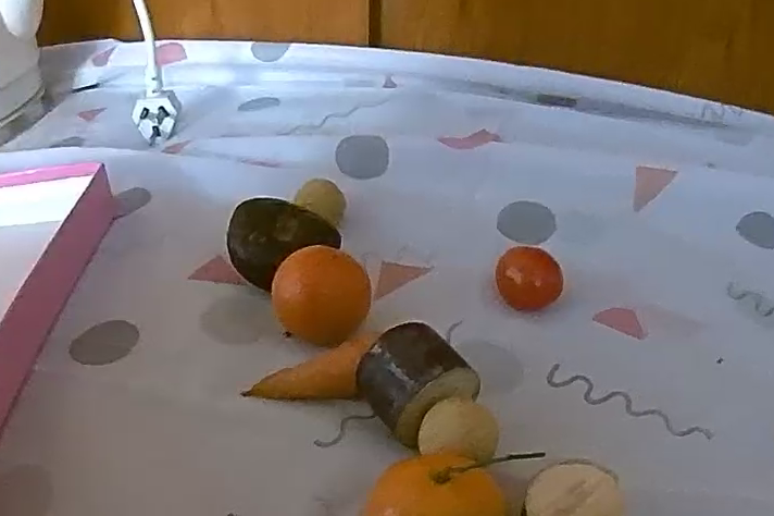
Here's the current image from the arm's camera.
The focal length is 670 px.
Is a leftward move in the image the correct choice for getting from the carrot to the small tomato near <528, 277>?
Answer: no
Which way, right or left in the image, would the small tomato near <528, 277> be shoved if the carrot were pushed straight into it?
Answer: right
